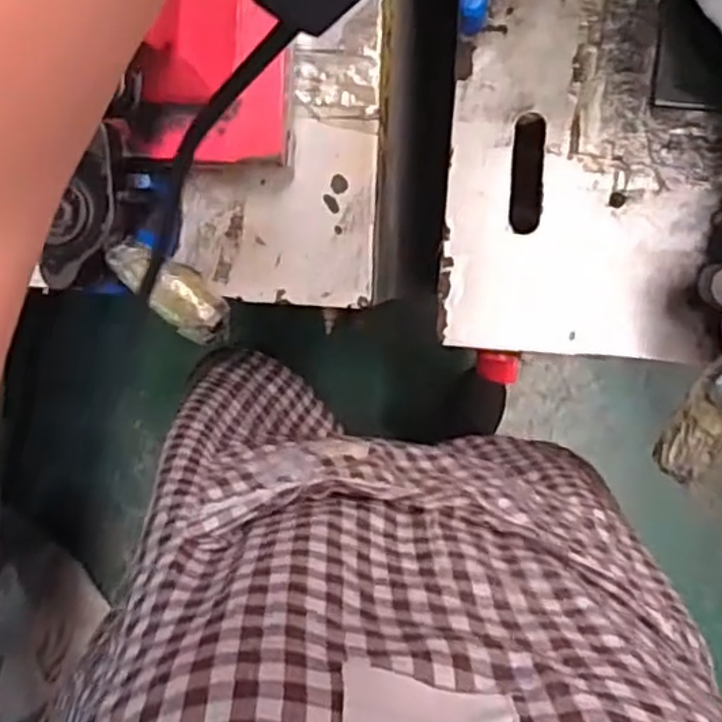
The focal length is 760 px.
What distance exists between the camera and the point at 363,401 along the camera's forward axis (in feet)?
4.518

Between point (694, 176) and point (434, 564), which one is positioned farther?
point (694, 176)

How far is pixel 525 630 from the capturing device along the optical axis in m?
0.338

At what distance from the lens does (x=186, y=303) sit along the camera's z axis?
0.471 m

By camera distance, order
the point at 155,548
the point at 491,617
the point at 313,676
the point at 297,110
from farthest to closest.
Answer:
the point at 297,110 → the point at 155,548 → the point at 491,617 → the point at 313,676

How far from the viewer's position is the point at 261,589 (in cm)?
31.3

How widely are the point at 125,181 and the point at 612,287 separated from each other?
0.331 metres

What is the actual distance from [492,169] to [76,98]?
0.405 m

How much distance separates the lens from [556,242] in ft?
1.687

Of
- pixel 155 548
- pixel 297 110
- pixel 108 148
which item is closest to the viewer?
pixel 155 548

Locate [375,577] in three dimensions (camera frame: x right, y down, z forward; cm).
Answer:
(0.5, 9.3, 35.3)

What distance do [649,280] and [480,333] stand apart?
4.44 inches

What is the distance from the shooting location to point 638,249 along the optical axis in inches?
19.92

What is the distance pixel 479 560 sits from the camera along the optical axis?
38.6 cm

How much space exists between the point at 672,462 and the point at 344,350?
1.032m

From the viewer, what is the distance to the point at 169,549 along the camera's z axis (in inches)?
14.81

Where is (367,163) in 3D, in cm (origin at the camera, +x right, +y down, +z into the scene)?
(0.4, -13.9, 52.1)

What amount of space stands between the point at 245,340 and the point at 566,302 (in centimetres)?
102.6

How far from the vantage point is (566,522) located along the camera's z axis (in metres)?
0.484

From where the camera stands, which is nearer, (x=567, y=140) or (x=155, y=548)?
(x=155, y=548)

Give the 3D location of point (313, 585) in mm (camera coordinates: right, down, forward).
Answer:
(-20, 88, 321)

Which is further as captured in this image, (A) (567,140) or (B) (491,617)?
(A) (567,140)

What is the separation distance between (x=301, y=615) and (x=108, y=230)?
0.290 meters
